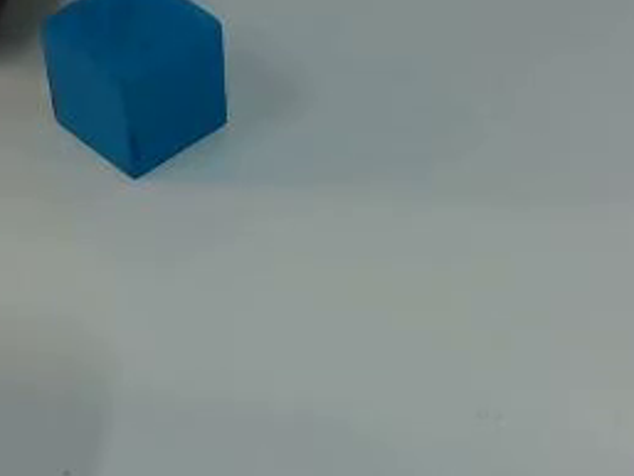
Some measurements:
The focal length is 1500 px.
What's the distance from my viewpoint to the point at (11,114) (millimetres)? Roughly is fine. 602 mm.
Is the point at (314,57) at a shallower depth than the point at (191,437)? No.
Need depth of the point at (72,107) from the camera. Report lengths in millimetres. Roughly is fine. 579 mm.
distance from camera to the point at (479,30) (millimetres)? Roughly is fine. 642 mm.
How far does the camera sit from the point at (326,168) (millimetres)? Roughly is fine. 580 mm.
The point at (277,272): less than 900 mm from camera? Yes.
